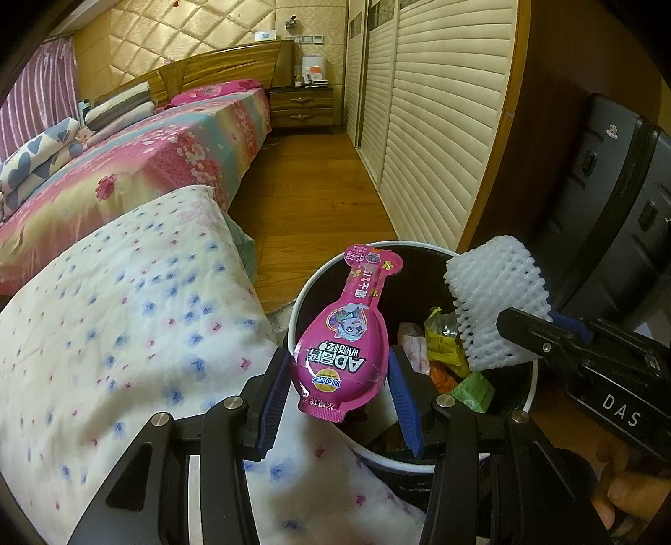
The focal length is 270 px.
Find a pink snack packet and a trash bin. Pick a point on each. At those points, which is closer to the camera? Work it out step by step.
Pink snack packet: at (344, 352), depth ~ 10.4 cm
Trash bin: at (529, 394), depth ~ 16.1 cm
Comparison: 10.4 < 16.1
Closer to the camera: pink snack packet
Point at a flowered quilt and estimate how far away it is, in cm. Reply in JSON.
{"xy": [126, 319], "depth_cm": 16.5}
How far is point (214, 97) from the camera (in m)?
1.383
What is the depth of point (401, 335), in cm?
31.1
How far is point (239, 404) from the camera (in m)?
0.072
